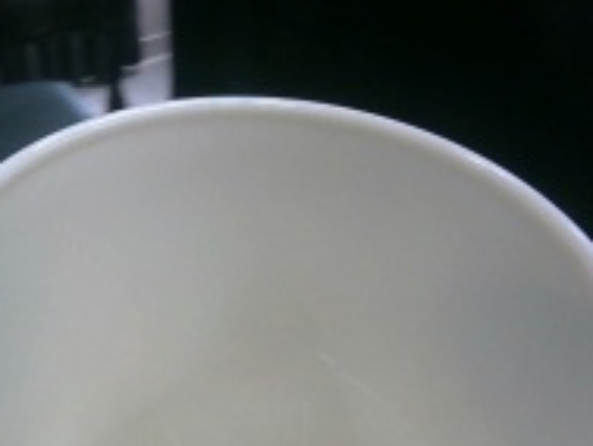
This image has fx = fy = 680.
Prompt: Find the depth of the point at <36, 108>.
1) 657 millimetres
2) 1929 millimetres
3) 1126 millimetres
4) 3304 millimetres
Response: 3

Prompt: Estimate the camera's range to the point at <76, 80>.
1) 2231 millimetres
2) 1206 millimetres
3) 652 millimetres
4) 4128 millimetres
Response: 1

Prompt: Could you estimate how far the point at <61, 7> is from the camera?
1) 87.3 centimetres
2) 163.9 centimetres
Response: 1

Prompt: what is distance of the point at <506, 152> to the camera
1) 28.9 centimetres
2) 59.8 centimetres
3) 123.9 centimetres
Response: 3

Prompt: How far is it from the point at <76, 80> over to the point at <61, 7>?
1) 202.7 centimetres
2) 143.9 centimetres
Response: 2

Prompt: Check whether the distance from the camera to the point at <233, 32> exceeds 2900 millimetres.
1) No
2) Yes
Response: 1

